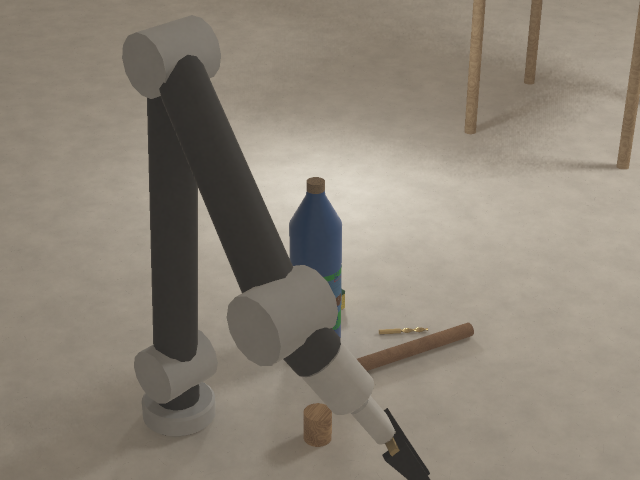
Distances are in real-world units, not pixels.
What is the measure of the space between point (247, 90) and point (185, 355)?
55.55 inches

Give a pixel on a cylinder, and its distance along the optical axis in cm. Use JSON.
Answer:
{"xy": [317, 425], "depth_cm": 175.0}

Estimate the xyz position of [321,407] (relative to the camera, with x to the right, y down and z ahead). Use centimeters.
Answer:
(0.2, 25.7, 177.4)

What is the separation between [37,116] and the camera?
9.460 ft

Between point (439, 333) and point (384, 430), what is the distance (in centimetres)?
62.7

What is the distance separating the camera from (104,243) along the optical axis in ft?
7.617

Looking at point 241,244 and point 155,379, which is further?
point 155,379

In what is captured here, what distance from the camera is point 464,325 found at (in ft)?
6.623

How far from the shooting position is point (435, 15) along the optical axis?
3.580 m

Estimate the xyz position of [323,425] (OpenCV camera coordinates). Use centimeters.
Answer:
(0.5, 28.1, 175.2)

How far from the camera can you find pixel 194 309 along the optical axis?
1718 mm

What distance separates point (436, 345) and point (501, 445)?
264 mm

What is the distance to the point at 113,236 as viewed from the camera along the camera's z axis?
7.700 ft

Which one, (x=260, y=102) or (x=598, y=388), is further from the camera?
(x=260, y=102)

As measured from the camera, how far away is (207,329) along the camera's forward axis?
80.77 inches

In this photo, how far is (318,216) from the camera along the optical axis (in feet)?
6.135

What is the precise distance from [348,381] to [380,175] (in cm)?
128.5
